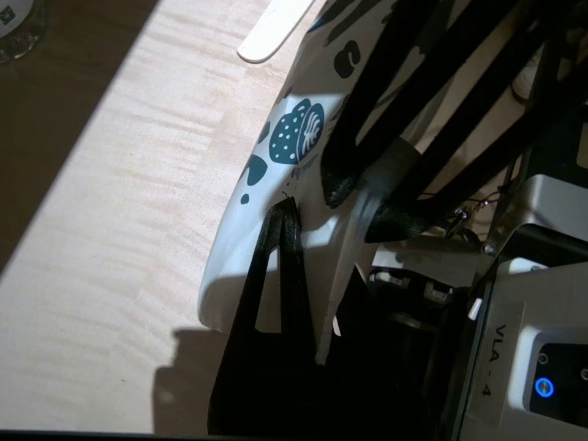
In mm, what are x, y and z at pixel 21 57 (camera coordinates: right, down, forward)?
(-184, -110, 254)

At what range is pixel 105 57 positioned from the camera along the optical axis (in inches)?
10.33

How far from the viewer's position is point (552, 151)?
409 mm

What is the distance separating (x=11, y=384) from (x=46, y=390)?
0.02m

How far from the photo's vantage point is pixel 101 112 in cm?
25.2

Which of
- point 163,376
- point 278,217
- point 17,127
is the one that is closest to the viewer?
point 278,217

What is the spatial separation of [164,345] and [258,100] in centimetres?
16.9

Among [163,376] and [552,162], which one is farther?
[552,162]

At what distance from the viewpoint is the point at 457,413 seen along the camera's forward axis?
0.36m

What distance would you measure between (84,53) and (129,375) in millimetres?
213

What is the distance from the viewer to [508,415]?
0.30 meters

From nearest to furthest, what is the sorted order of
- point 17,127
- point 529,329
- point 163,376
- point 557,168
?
point 163,376 < point 17,127 < point 529,329 < point 557,168

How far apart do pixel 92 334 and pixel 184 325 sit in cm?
5.3

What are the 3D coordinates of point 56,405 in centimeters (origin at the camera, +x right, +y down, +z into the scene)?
(-13.1, 10.2, 20.7)

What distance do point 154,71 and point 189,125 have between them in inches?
1.87

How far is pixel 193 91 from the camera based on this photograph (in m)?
0.27

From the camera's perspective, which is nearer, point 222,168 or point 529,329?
point 222,168

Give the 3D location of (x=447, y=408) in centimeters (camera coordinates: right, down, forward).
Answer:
(14.3, 17.7, 38.0)

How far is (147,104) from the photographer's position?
25.8 centimetres

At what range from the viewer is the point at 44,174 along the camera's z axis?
0.24 m

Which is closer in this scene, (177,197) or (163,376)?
(163,376)

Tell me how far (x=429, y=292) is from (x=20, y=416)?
0.78 meters

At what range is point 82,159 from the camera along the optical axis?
24.3cm
